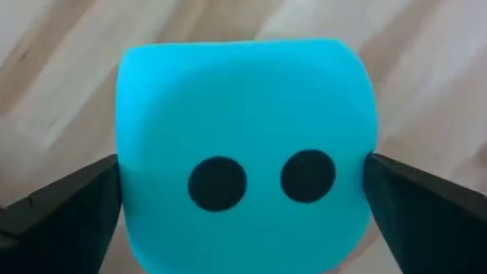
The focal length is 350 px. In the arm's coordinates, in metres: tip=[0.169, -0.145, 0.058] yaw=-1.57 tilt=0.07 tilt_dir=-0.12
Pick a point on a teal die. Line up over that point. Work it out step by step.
Teal die: at (242, 176)
Where the gripper would land: (246, 165)
Error right in the picture ≈ -0.002 m
Error up in the picture ≈ 0.002 m
Picture right, in the arm's axes = (cos(yaw), sin(yaw)) = (cos(-1.57), sin(-1.57)) = (0.001, -1.000)
Picture up, in the arm's axes = (-sin(yaw), cos(yaw)) = (1.000, 0.001)
Move = error right · picture right + error up · picture up = -0.002 · (0.001, -1.000) + 0.002 · (1.000, 0.001) = (0.002, 0.002) m
Target = tip + move = (0.169, -0.145) + (0.002, 0.002) = (0.171, -0.143) m
Length of the move = √(0.002² + 0.002²) = 0.003 m
Already lined up (within 0.02 m)? 0.003 < 0.02, so yes
